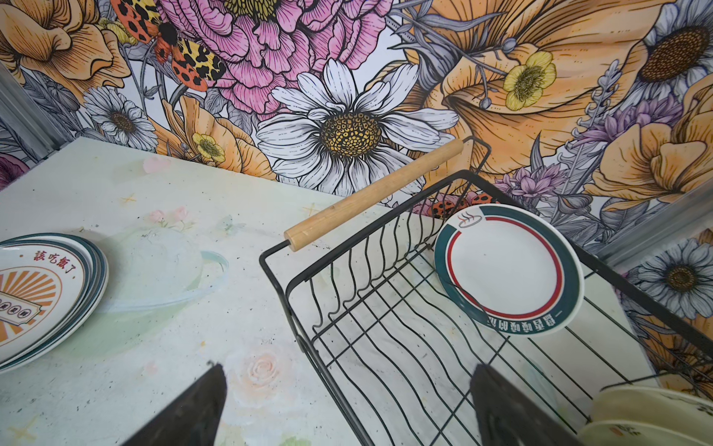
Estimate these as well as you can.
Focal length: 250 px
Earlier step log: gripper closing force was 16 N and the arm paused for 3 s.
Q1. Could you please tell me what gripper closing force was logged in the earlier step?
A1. The logged gripper closing force was 16 N.

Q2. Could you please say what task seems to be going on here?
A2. It looks like plates are being moved between the table and a wire rack.

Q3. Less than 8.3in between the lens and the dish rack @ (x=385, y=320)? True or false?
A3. false

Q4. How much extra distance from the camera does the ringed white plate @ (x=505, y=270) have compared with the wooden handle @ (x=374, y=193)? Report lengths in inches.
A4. 3.6in

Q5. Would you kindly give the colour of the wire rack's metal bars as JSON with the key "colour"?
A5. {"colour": "black"}

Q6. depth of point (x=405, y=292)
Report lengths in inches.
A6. 15.8in

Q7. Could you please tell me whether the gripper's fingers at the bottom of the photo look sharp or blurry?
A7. The gripper's fingers look dark and blurry.

